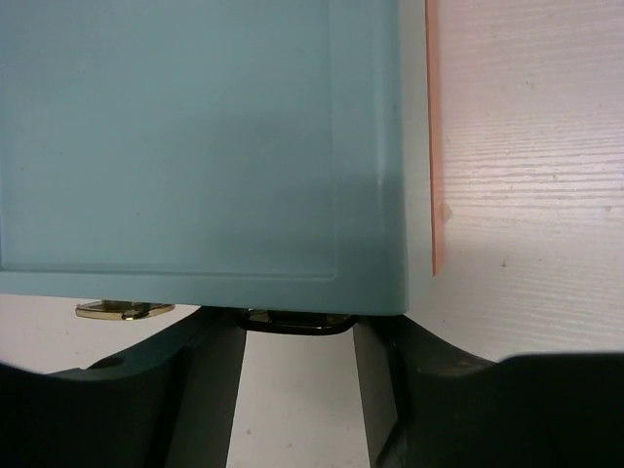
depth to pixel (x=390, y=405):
7.6 centimeters.
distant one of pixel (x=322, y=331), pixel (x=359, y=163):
Pixel (x=322, y=331).
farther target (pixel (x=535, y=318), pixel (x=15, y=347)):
Pixel (x=15, y=347).
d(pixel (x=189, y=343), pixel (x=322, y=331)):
4.0 centimeters.
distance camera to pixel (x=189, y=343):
8.5 centimeters.
